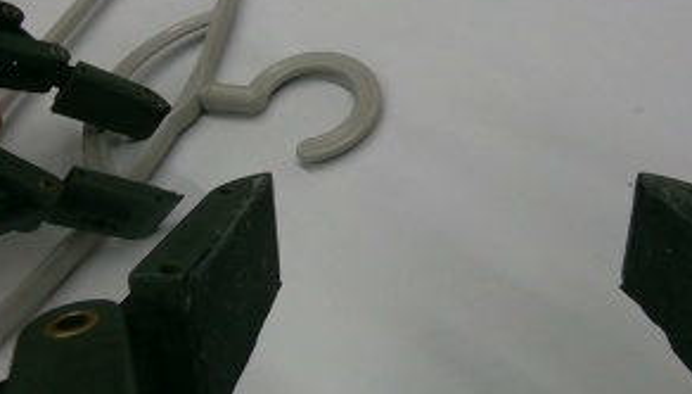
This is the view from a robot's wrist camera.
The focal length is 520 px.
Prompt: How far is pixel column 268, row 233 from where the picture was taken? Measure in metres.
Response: 0.096 m.

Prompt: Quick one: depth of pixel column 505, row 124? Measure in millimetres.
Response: 209 mm.

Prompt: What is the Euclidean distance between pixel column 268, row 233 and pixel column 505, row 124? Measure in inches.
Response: 5.7 in.

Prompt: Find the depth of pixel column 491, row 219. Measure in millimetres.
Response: 186 mm.

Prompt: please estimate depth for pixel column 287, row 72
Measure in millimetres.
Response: 245 mm.

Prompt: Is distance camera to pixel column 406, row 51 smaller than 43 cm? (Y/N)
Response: Y.

